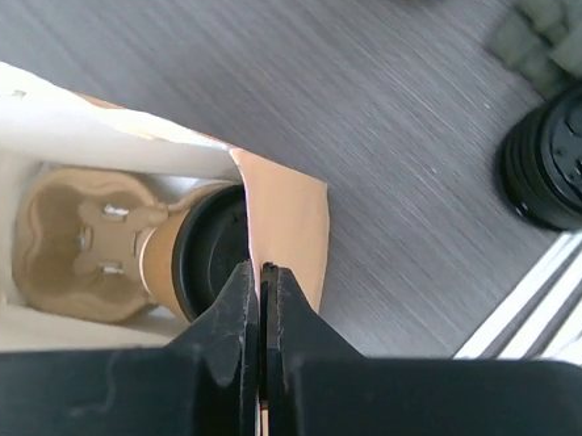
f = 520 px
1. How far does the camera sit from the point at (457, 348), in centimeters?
About 37.3 centimeters
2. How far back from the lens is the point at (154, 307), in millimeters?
About 370 millimeters
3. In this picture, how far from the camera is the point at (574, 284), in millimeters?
About 369 millimeters
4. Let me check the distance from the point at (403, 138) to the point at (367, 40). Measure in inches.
About 3.3 inches
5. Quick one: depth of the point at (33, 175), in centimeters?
About 35.2 centimeters
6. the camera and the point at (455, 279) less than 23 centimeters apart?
No
